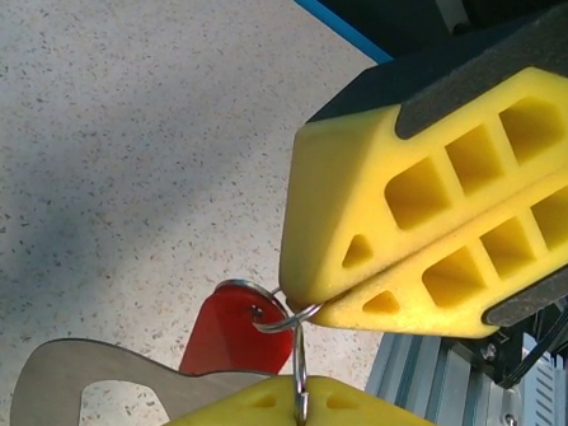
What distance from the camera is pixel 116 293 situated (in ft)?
0.917

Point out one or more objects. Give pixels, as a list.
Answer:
- key (225, 332)
- keyring (277, 327)

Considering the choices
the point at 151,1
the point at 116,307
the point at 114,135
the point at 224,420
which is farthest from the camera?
the point at 151,1

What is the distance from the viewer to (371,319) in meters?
0.092

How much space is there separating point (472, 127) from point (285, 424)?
0.186 ft

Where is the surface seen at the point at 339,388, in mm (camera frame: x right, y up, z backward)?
(10, -30, -83)

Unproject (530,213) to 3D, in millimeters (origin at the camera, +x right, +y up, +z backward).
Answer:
(46, 0, -90)

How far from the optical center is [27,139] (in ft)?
1.037

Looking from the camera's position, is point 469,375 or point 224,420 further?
point 469,375

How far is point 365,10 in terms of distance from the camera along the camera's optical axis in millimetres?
667

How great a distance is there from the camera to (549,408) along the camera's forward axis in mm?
379

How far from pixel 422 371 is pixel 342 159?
0.300 meters

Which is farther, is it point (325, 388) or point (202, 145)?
point (202, 145)

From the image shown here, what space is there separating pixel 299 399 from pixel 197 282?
0.237 metres

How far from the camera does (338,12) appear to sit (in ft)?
2.242

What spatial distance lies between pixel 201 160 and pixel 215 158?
1.3 centimetres

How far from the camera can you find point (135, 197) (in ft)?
1.072

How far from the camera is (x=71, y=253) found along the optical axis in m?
0.282
